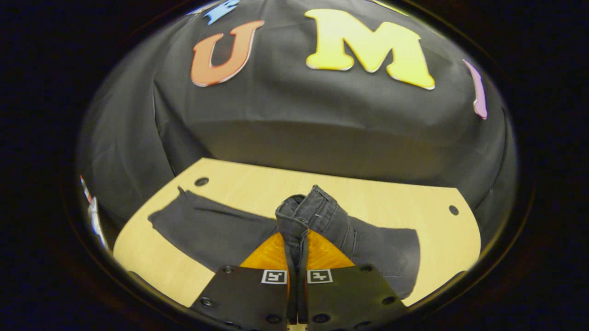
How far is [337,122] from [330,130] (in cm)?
3.1

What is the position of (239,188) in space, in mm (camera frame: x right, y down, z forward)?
(-161, 63, 405)

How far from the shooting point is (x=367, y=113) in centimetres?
33.5

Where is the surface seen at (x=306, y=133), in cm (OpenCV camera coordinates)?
(3.1, -11.9, 41.8)

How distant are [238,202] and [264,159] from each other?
21.7cm

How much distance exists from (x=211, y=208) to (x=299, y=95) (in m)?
0.400

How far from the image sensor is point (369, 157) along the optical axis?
415 mm

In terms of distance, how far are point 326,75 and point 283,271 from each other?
439 millimetres

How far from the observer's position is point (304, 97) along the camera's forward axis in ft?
1.190

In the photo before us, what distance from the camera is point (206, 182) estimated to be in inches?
16.68

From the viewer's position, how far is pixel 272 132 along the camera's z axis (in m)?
0.443

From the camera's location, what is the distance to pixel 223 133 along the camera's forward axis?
47.4 centimetres

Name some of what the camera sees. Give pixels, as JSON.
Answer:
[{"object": "dark denim jeans", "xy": [317, 215]}]

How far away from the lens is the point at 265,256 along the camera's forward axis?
0.088m

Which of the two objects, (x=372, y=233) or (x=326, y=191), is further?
(x=326, y=191)

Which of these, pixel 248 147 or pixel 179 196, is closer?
pixel 179 196

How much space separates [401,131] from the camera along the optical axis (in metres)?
0.332

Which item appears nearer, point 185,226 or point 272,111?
point 185,226
